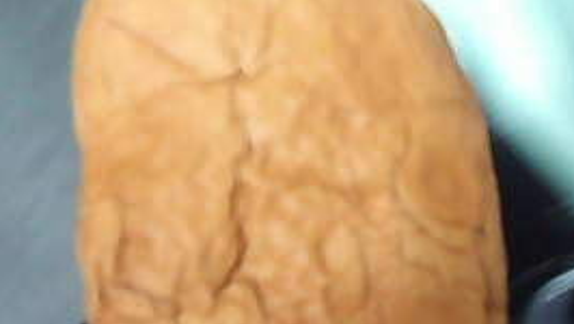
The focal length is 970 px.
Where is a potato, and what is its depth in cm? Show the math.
Pixel: (285, 268)
Opposite edges: (83, 277), (506, 260)
Apparent size = sqrt((506 - 83)^2 + (277 - 260)^2) = 423 px
Real size: about 4.7 cm
Distance = focal length * real size / apparent size = 970 * 4.7 / 423 = 10.8 cm
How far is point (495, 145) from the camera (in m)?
0.280
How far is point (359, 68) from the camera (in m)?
0.108
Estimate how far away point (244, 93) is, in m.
0.105
